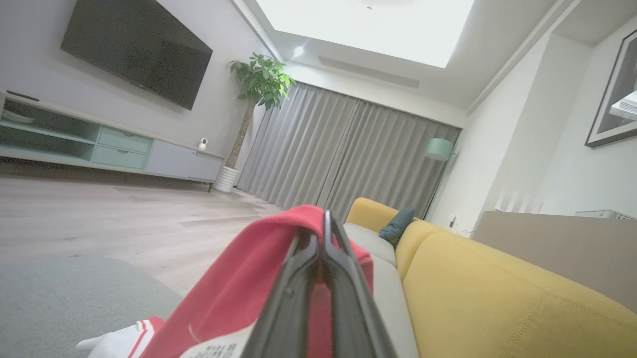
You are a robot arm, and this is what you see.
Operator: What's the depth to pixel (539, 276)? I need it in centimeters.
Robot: About 49 cm
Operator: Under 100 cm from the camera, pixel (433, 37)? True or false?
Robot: False
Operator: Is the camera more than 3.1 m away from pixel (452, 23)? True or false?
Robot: False
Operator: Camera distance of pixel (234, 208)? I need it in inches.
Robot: About 113 in
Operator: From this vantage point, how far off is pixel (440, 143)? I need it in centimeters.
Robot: About 299 cm
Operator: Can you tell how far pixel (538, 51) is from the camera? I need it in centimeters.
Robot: About 166 cm
